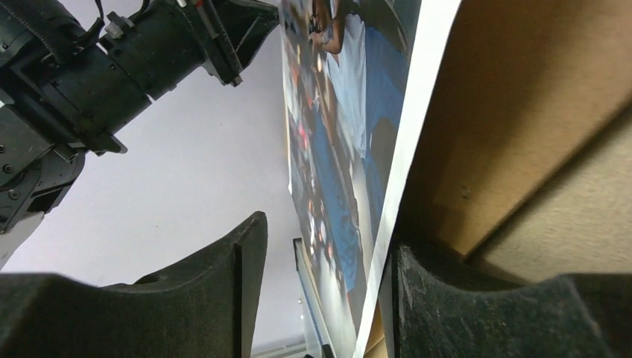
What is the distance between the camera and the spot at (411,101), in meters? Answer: About 0.093 m.
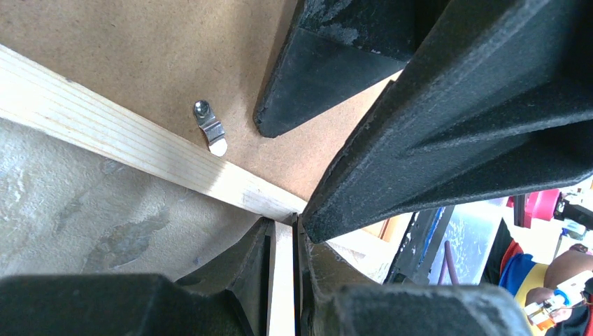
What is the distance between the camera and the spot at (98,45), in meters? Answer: About 0.084 m.
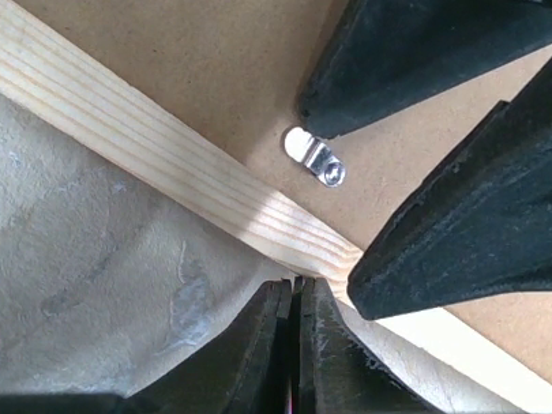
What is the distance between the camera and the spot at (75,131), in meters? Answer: About 0.111 m.
